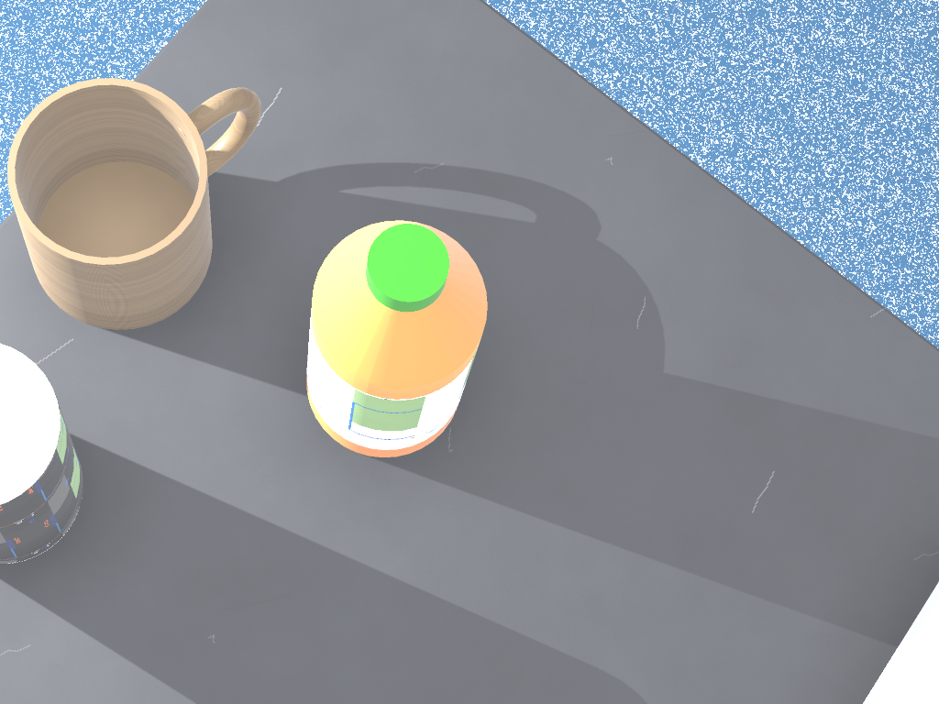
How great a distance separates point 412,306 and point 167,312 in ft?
0.624

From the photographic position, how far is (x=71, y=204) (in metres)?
0.990

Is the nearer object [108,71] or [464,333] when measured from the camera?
[464,333]

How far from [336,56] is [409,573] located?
0.786 feet

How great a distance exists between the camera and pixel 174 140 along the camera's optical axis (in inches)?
37.27

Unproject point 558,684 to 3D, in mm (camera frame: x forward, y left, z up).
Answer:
(957, -38, -141)

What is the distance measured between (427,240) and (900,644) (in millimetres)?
301

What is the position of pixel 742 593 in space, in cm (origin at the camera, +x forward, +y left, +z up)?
(97.5, -11.8, -10.5)

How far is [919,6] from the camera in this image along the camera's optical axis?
5.889ft

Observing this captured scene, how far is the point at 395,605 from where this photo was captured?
960 millimetres

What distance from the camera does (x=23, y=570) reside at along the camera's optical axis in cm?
95.0

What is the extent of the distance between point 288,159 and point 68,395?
0.475ft

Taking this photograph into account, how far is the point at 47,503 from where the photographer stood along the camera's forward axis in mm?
883

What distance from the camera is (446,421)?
0.961 metres

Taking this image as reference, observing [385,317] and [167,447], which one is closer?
[385,317]

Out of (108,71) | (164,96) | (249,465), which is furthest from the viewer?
(108,71)

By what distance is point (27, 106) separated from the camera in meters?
1.707
